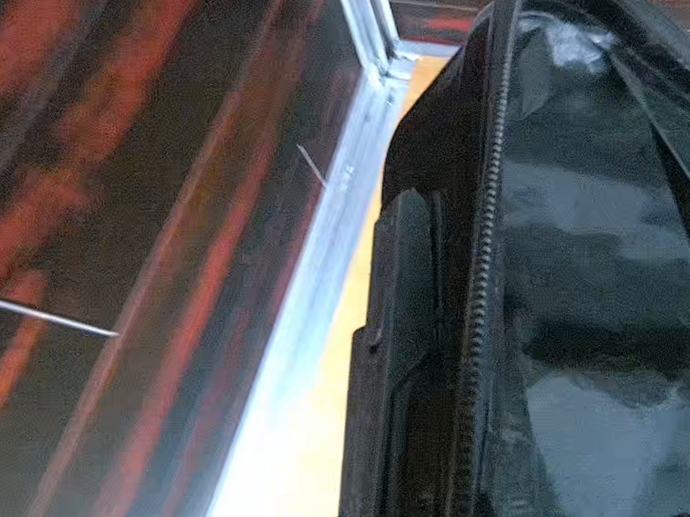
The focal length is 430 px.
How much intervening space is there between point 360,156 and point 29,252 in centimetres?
32.8

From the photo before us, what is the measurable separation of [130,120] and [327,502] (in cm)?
32.1

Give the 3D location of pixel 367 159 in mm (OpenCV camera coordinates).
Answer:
(32, -109, 515)

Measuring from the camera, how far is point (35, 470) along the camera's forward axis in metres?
0.300

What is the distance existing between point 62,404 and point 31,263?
86mm

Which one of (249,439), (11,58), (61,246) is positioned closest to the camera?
(11,58)

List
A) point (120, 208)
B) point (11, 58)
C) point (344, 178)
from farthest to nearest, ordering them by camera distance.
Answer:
point (344, 178) > point (120, 208) > point (11, 58)

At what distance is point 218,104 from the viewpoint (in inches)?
14.55

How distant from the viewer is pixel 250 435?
1.486ft

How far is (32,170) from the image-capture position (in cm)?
26.8

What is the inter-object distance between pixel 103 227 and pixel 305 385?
21.9 centimetres

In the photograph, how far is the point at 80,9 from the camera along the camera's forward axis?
0.272 meters

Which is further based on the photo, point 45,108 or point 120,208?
point 120,208

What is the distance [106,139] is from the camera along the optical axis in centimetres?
29.9

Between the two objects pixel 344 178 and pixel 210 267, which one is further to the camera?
pixel 344 178

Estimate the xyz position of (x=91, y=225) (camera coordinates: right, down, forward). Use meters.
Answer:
(-0.148, -0.019, 0.302)

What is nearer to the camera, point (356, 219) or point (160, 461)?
point (160, 461)

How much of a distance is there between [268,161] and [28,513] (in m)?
0.290

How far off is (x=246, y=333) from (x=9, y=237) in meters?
0.217

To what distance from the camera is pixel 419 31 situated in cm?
53.9

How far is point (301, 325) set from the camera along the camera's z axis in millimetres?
474

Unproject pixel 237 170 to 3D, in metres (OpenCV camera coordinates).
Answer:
(-0.087, -0.071, 0.402)

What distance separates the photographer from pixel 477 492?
7.2 centimetres
